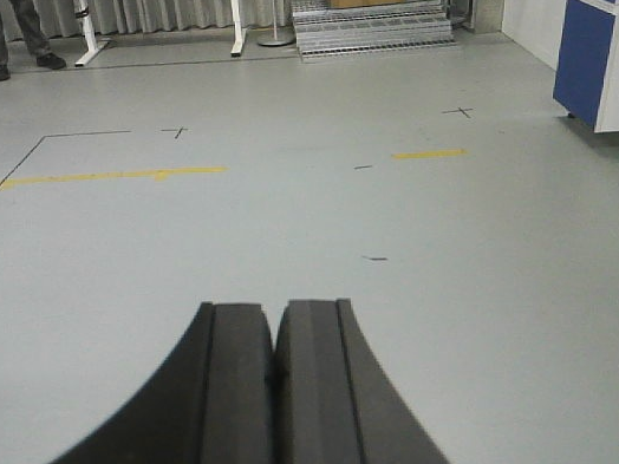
**Question:** The floor at (265, 208) — depth?
**Answer:** It's about 1.98 m away.

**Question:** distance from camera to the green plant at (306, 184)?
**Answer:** I don't see any green plant in this image.

**Question:** Which has the lower depth value, the spot at (483, 158) or the spot at (358, 117)?
**Answer:** The spot at (483, 158) is closer.

